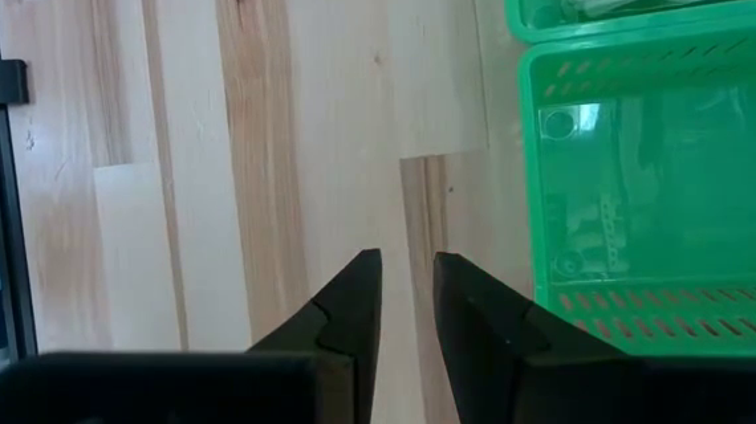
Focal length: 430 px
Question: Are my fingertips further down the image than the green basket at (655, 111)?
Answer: yes

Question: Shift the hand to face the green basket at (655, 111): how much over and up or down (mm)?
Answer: 119 mm to the right / 22 mm up

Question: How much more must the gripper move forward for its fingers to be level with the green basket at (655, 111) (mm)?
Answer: approximately 97 mm

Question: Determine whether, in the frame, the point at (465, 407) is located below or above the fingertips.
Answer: below

